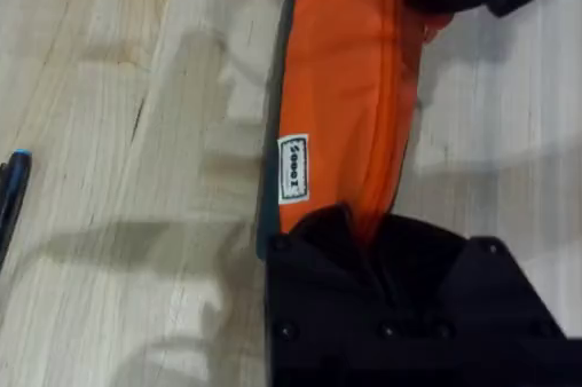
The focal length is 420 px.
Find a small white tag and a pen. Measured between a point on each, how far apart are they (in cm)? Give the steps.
Small white tag: at (292, 143), depth ≈ 21.2 cm
Pen: at (13, 174), depth ≈ 24.5 cm
Difference in the image plane ≈ 16.2 cm
Depth difference = 24.5 − 21.2 = 3.3 cm
Distance = √(difference in the image plane² + depth difference²) = √(16.2² + 3.3²) = 16.5 cm
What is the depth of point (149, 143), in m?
0.267
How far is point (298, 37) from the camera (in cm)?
22.3
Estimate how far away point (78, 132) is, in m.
0.263
